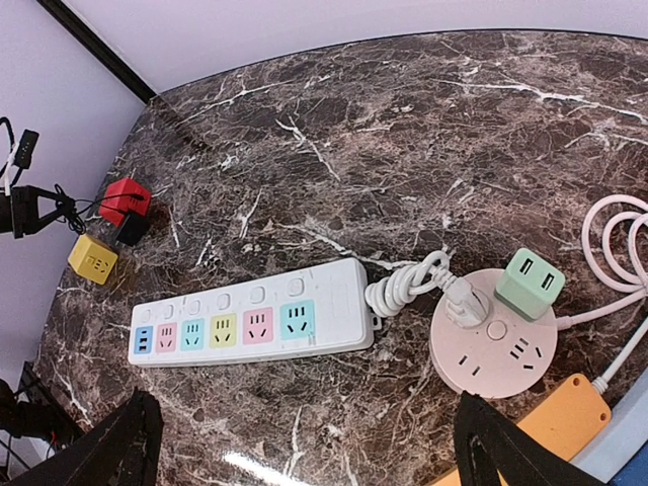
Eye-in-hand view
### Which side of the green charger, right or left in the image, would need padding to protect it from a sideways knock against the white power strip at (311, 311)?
left

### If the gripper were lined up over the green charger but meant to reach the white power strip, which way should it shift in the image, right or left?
left

